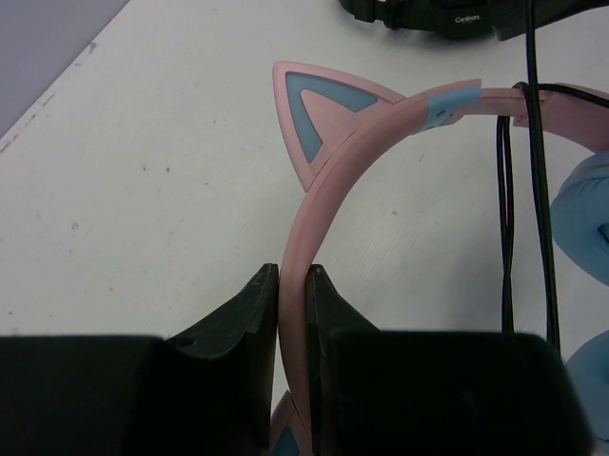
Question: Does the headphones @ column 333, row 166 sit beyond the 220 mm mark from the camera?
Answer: no

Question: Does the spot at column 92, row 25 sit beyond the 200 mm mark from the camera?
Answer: yes

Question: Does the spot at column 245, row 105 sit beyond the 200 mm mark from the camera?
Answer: yes

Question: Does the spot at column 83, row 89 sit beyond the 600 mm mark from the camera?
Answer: no

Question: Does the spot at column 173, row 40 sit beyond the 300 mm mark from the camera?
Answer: yes

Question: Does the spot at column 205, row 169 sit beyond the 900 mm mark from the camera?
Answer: no

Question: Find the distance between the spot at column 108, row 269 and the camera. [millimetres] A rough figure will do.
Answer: Somewhere near 350 mm.

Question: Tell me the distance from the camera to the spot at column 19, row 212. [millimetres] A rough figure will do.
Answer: 383 mm or so.

